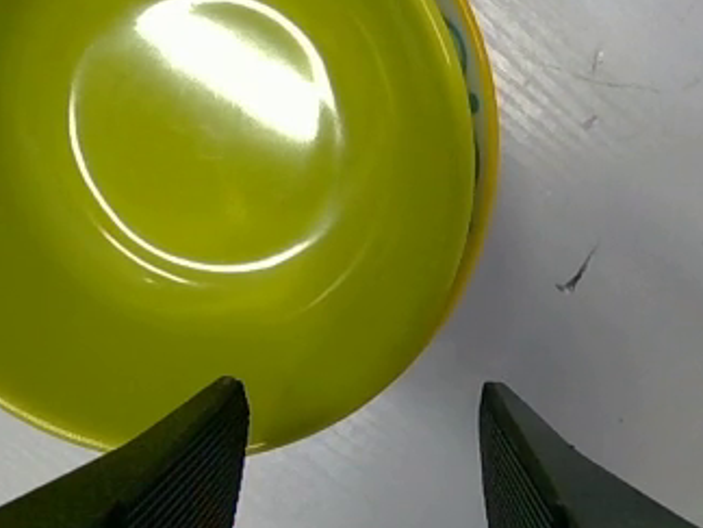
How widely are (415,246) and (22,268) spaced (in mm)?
79

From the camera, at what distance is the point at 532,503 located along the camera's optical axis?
3.61 inches

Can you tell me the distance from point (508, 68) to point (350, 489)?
4.92 inches

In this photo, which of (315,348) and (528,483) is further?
(315,348)

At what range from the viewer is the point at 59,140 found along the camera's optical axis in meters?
0.180

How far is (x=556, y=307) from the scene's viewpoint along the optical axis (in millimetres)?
229

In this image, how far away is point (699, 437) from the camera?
0.747 ft

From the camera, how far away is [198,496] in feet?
0.374

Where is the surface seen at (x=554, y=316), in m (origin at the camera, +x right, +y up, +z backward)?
(0.055, -0.014, -0.229)

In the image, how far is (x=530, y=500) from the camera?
0.093m

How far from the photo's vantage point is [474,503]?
0.238m

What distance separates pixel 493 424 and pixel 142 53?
0.354 ft

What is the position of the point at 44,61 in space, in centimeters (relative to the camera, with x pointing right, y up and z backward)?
(-6.1, 4.0, -17.4)

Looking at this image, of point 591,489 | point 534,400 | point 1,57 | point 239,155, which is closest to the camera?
point 591,489

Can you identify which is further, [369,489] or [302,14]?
[369,489]

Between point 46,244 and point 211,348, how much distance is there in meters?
0.040

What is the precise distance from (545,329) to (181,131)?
11.0 cm

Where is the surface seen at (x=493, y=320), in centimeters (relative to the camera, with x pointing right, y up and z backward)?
(3.9, -1.6, -23.1)

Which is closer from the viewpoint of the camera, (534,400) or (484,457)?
(484,457)

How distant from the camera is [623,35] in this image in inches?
8.59

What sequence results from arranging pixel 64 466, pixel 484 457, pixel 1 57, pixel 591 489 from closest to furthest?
1. pixel 591 489
2. pixel 484 457
3. pixel 1 57
4. pixel 64 466

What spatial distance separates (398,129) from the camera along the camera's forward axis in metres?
0.181

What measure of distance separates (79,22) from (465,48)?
0.078 m
